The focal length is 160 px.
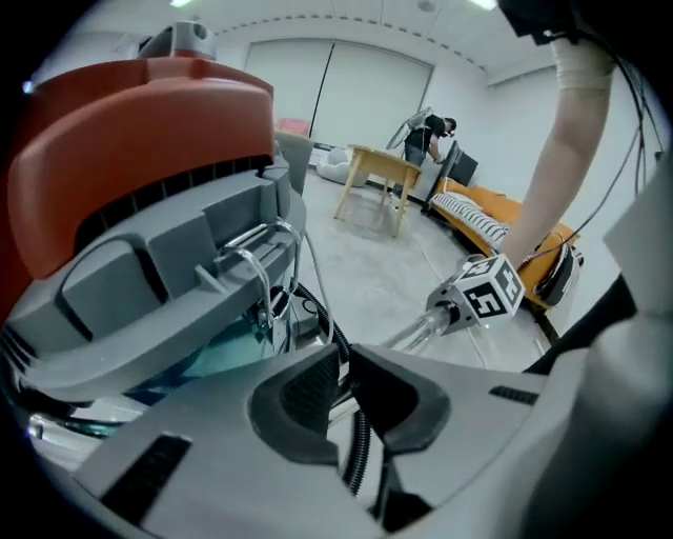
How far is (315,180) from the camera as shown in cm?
192.5

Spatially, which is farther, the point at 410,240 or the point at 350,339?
the point at 410,240

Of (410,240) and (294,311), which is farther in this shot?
(410,240)

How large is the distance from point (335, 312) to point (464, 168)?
268.4 centimetres

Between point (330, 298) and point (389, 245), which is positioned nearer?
point (330, 298)

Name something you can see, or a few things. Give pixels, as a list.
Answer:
- vacuum hose (360, 456)
- vacuum cleaner (138, 138)

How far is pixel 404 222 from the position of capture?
4.526ft

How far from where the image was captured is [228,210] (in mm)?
63

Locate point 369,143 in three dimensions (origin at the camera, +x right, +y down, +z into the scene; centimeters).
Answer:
(53.9, -223.1, 241.1)

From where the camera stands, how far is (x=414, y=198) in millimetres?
2616

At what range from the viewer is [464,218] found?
1193 millimetres

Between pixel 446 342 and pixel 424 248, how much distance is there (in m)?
0.717

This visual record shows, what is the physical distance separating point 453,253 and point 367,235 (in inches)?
30.88

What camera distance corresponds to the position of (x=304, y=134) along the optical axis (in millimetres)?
2243

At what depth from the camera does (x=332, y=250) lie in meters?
0.717

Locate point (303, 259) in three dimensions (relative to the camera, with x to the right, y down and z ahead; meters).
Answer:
(-0.141, -0.033, 0.612)

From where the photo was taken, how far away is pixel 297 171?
0.856 feet

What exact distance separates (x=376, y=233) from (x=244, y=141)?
3.222 feet
